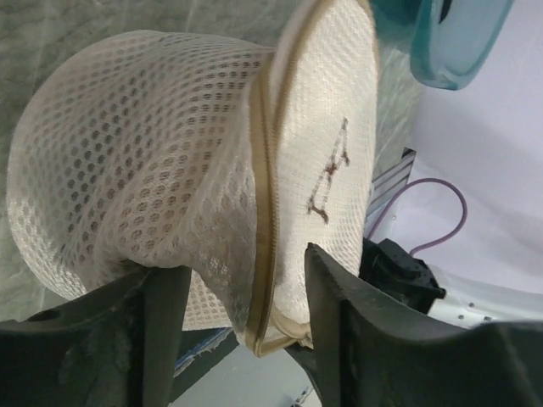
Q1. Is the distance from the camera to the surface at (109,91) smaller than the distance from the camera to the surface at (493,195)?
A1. Yes

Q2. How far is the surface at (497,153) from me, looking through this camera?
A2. 579 mm

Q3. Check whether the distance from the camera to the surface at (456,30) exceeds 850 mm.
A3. No

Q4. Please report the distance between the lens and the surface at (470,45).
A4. 419 mm

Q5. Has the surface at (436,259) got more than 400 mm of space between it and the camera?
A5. Yes

